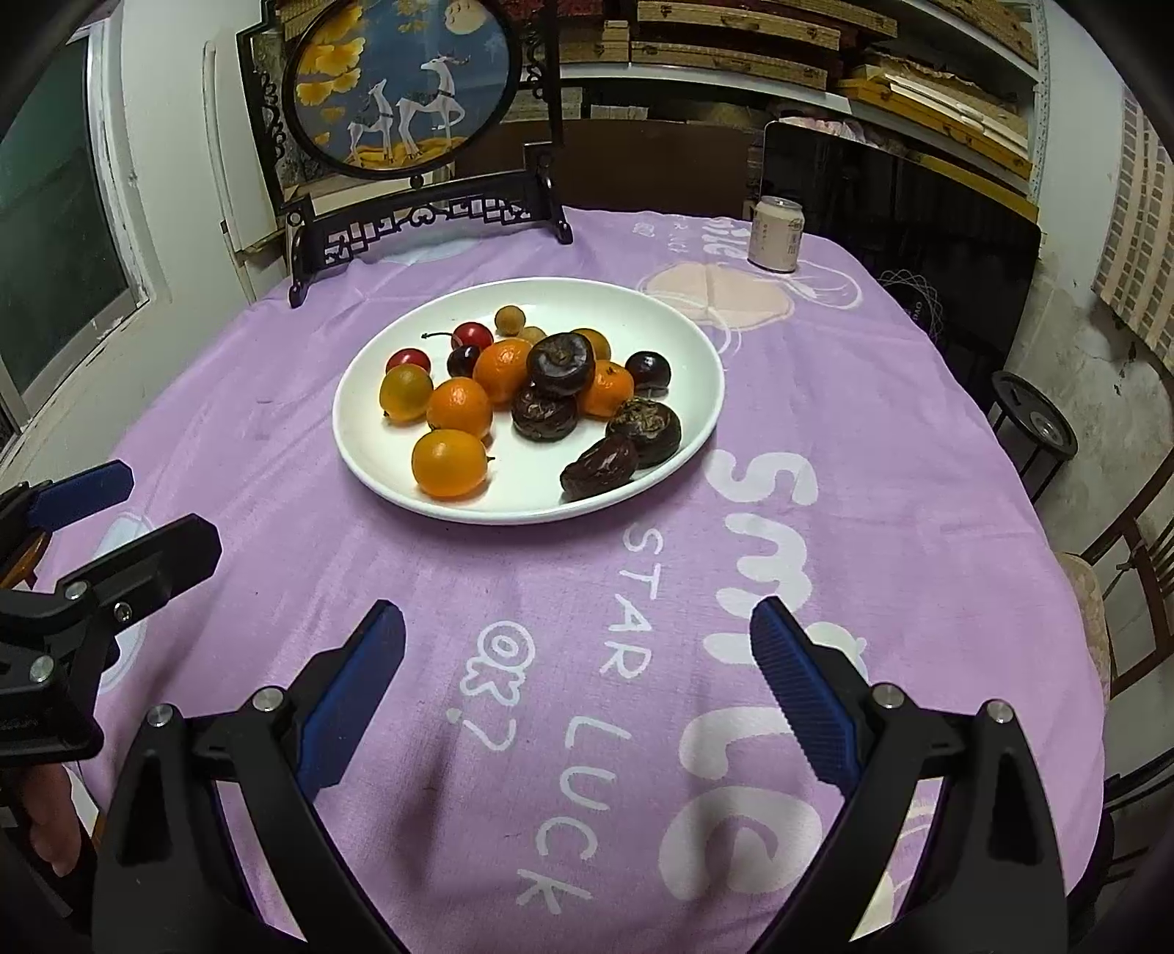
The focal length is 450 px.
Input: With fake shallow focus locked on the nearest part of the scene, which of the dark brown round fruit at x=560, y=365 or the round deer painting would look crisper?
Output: The dark brown round fruit.
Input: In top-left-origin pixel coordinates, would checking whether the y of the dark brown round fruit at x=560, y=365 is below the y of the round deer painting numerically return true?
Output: No.
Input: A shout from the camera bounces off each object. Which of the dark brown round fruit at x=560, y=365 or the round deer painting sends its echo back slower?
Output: The round deer painting.
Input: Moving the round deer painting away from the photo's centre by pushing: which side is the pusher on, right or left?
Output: Right.
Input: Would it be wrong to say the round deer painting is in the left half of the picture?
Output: No.
